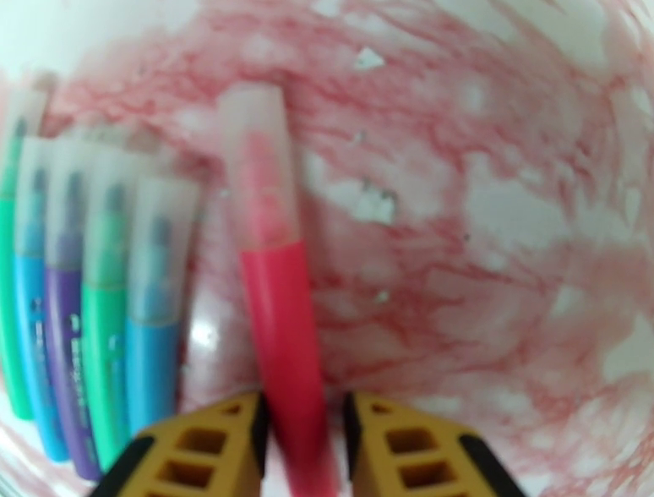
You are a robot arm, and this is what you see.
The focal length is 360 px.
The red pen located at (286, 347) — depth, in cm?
Its depth is about 7.7 centimetres.

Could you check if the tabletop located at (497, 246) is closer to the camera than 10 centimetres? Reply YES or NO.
YES

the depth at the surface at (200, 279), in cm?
Approximately 8.8 centimetres.

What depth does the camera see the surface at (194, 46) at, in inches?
Around 3.1 inches.

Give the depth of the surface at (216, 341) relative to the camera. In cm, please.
About 9.2 centimetres from the camera.

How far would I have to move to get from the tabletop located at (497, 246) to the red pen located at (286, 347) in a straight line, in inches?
It comes to 2.4 inches.

